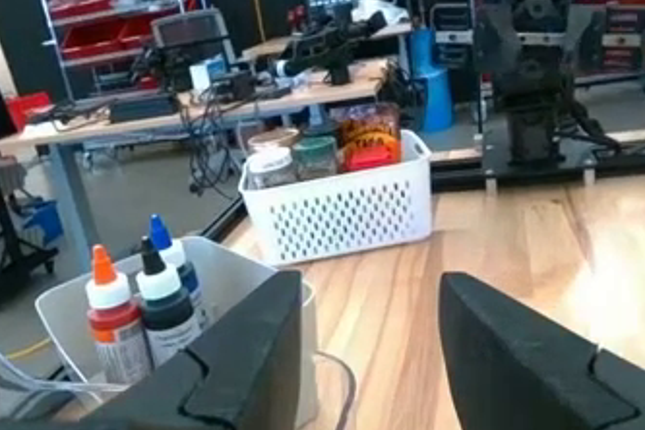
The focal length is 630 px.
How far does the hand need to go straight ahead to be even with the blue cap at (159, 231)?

Around 322mm to go.

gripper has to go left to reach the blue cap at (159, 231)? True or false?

true

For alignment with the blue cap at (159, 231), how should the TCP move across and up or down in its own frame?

Move 125mm to the left and 124mm down.

